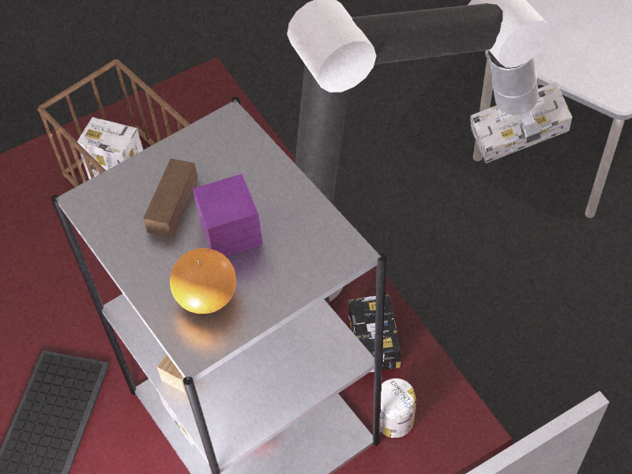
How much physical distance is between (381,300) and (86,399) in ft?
2.27

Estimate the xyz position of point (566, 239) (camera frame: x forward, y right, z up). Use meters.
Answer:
(2.965, 0.722, -0.008)

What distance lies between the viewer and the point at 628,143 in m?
3.16

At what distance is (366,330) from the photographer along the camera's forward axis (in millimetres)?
1814

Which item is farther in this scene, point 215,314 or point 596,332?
point 596,332

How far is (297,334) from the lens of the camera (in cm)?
155.2

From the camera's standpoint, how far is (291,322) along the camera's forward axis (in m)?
1.56

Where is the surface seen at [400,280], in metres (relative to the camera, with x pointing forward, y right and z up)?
(2.906, 0.238, -0.124)

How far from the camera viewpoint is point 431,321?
9.273 feet

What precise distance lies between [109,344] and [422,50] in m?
0.81

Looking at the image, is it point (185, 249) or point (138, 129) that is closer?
point (185, 249)

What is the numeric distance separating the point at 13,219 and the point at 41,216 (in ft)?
0.18

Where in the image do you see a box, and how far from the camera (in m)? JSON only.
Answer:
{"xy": [505, 128], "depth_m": 1.841}

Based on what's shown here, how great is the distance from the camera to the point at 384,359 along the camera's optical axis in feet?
5.92

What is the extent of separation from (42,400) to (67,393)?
4.5cm

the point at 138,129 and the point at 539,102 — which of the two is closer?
the point at 539,102

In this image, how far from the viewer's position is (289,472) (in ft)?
5.66

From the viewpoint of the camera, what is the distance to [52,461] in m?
1.75
